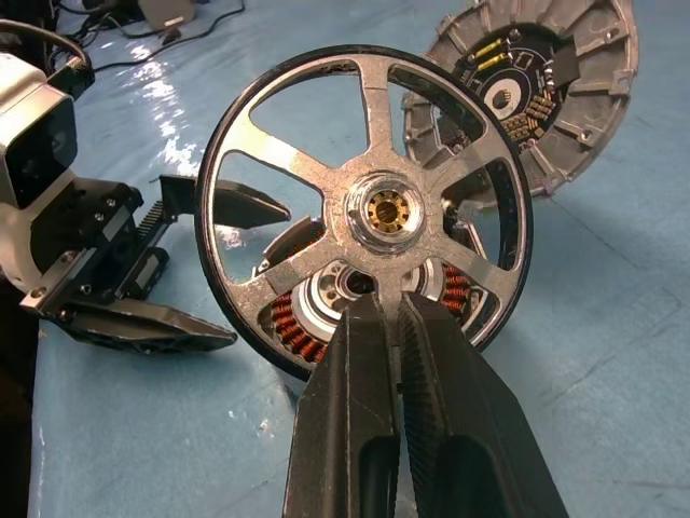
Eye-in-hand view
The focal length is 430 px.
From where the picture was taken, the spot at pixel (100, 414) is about 18.7 centimeters away.
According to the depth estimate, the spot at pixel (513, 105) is 16.3 centimeters from the camera.
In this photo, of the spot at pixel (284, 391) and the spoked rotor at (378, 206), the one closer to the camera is the spoked rotor at (378, 206).
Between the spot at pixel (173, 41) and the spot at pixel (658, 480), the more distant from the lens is the spot at pixel (173, 41).
